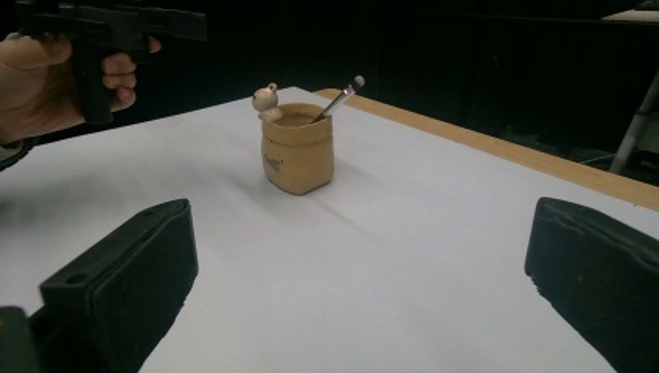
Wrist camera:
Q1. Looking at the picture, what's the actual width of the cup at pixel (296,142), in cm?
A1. 7.6 cm

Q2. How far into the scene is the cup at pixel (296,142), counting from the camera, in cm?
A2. 33.0 cm

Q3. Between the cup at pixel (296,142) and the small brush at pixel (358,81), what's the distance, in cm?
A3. 8.2 cm

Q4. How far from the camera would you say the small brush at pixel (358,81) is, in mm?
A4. 313 mm

